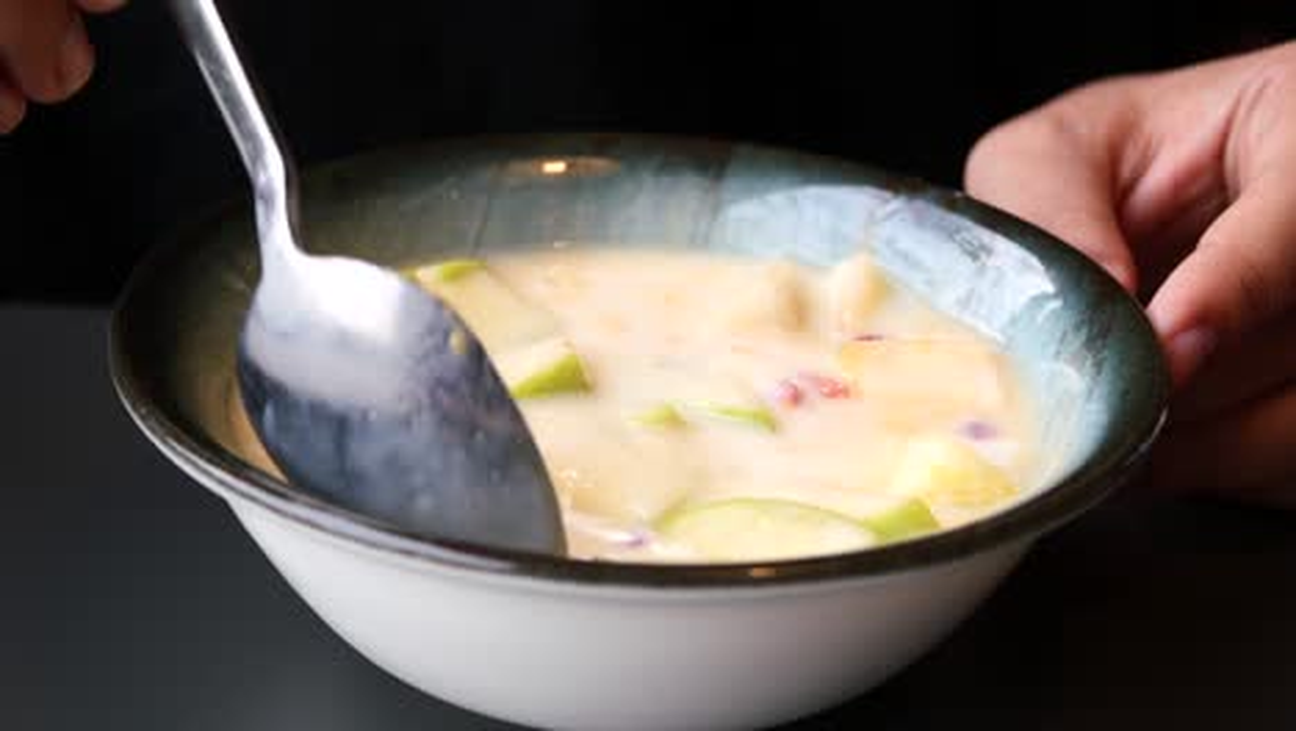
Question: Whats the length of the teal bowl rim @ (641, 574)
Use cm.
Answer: 16.5

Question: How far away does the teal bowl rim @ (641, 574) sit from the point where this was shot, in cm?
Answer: 39.0

